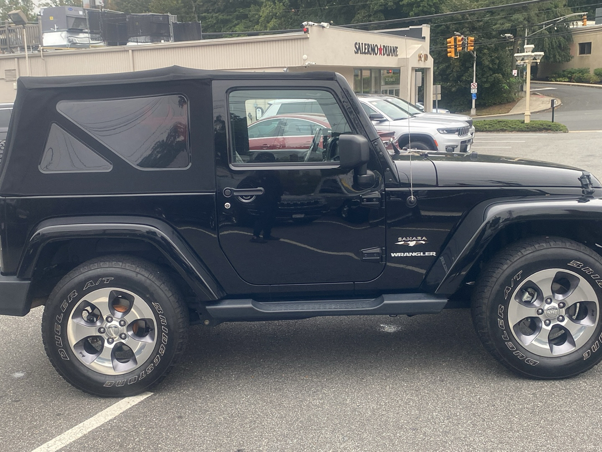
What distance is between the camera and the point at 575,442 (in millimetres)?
3329

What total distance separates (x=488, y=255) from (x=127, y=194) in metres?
2.31

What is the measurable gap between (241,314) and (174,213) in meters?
0.74

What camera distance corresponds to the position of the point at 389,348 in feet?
15.3

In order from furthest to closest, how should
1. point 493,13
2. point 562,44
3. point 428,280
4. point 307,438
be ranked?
1. point 562,44
2. point 493,13
3. point 428,280
4. point 307,438

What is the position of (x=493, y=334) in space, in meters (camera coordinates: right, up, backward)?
(1.16, -0.66, -3.96)

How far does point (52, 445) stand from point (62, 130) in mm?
1818

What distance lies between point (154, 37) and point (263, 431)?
29.1 metres

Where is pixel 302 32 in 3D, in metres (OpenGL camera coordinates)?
(0.05, 7.59, -25.63)

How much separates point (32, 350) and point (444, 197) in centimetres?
319

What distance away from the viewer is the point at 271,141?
4.02 meters

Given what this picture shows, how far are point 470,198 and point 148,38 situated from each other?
93.7ft

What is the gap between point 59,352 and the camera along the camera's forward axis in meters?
3.89

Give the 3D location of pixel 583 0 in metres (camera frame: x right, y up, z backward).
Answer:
(33.50, 26.72, -78.00)

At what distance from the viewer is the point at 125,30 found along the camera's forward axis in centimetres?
3031

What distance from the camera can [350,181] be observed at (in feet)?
13.0

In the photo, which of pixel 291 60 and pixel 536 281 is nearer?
pixel 536 281

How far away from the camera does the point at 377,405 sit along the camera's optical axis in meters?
3.81

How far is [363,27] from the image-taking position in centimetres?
5913

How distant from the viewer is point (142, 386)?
397 cm

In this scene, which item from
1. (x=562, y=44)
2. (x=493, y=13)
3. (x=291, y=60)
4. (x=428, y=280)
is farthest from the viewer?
(x=562, y=44)

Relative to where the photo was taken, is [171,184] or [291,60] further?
[291,60]
